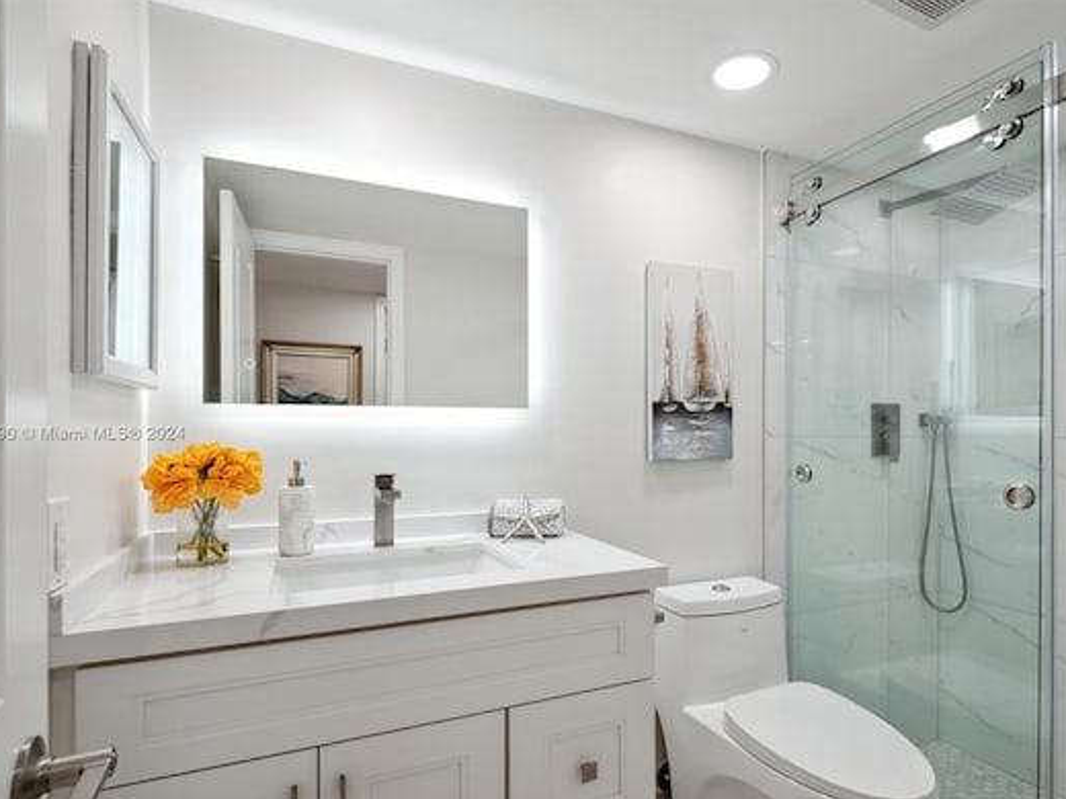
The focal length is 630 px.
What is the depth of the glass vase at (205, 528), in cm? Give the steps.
Edge pixels: (202, 499), (202, 566)
Physical size ≈ 14.6 cm
Apparent size = 566 - 499 = 67 px
Distance from the camera = focal length · physical size / apparent size = 630 · 14.6 / 67 = 137.3 cm
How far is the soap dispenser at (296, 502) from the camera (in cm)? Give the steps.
Edge pixels: (296, 459), (296, 556)
Physical size ≈ 22.3 cm
Apparent size = 556 - 459 = 97 px
Distance from the camera = focal length · physical size / apparent size = 630 · 22.3 / 97 = 144.8 cm
